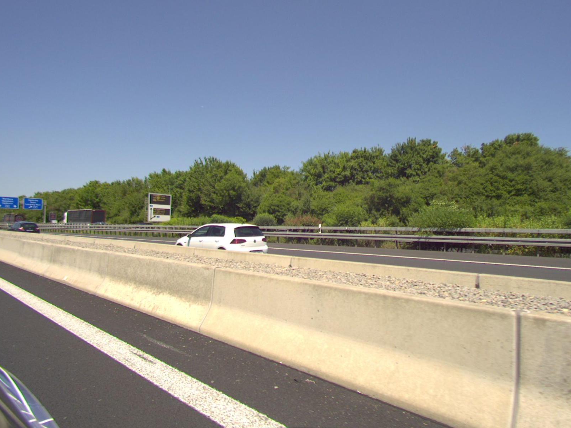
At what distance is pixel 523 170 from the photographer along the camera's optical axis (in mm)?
37448

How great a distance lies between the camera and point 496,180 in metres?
37.5

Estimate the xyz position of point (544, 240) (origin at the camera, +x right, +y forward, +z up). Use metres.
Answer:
(11.00, 14.72, -1.12)

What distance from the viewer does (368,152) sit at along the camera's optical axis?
55.8m

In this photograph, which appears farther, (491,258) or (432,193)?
(432,193)

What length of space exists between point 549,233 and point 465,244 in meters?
3.58

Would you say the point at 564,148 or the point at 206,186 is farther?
the point at 206,186

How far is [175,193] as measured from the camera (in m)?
79.9

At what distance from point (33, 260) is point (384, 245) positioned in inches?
682

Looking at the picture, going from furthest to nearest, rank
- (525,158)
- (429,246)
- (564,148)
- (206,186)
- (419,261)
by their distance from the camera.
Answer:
(206,186) > (564,148) > (525,158) > (429,246) > (419,261)

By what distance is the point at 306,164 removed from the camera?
6106 cm

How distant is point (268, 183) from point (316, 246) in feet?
190

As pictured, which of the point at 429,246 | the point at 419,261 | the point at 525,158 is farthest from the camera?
the point at 525,158

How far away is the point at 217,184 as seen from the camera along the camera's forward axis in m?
67.9

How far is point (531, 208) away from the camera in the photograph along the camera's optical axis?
35.3 m

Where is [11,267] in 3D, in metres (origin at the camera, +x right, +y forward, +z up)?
(-8.38, 11.28, -1.60)

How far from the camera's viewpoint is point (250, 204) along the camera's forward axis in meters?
60.1

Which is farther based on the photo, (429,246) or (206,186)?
(206,186)

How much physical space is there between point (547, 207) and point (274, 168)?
156ft

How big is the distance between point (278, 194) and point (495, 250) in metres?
45.5

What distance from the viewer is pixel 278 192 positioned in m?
61.6

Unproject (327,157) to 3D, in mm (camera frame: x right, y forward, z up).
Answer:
(7178, 60450, 9327)

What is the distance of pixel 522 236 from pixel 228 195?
49.3 meters
